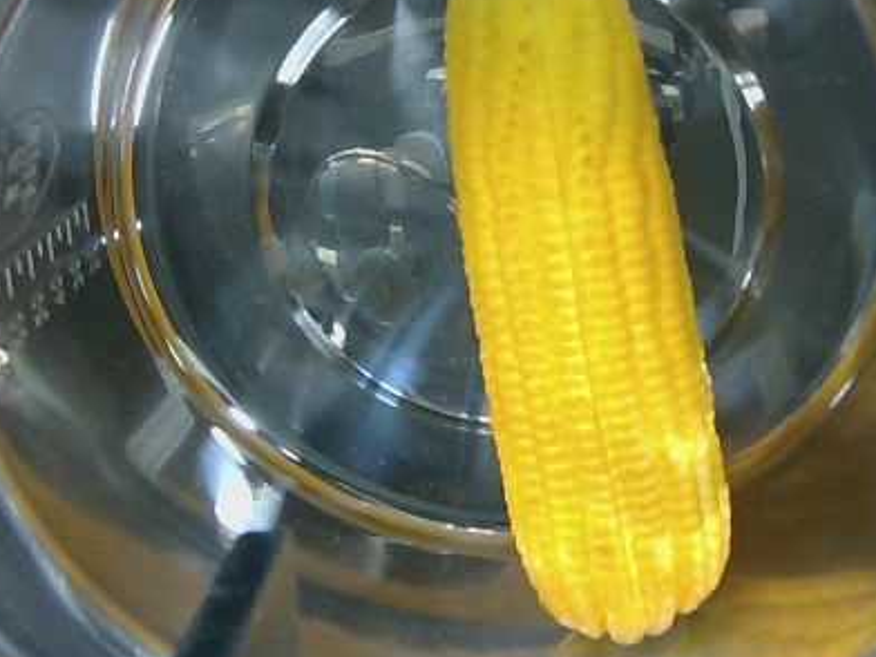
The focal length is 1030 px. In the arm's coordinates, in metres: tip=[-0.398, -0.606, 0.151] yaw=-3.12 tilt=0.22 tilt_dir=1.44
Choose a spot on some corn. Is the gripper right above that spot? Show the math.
Corn: pixel (582, 296)
Spot straight below the gripper: (576, 387)
Error right in the picture ≈ 0.001 m
Error up in the picture ≈ 0.020 m
Picture right, in the arm's axes = (cos(yaw), sin(yaw)) = (cos(-3.12), sin(-3.12)) = (-1.000, -0.022)
Picture up, in the arm's axes = (-sin(yaw), cos(yaw)) = (0.022, -1.000)
Move = error right × picture right + error up × picture up = 0.001 × (-1.000, -0.022) + 0.020 × (0.022, -1.000) = (-0.001, -0.020) m
New position = tip + move = (-0.398, -0.606) + (-0.001, -0.020) = (-0.399, -0.626) m
Distance to move = √((-0.001)² + (-0.020)²) = 0.02002 m
Lined up (within 0.02 m)? 0.02002 ≥ 0.02, so no
